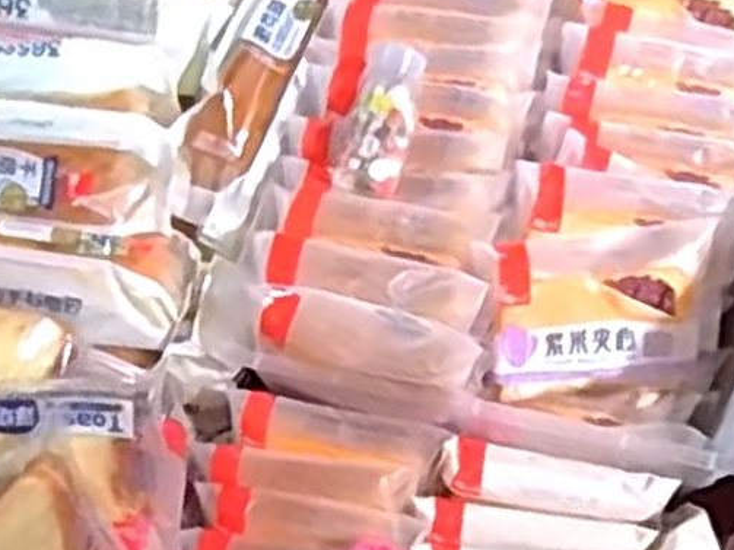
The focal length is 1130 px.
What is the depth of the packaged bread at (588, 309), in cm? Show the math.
Edge pixels: (490, 340), (712, 340)
Actual size ≈ 12.7 cm
Size in pixels = 712 - 490 = 222 px
Distance = focal length * actual size / size in pixels = 1130 * 12.7 / 222 = 64.6 cm
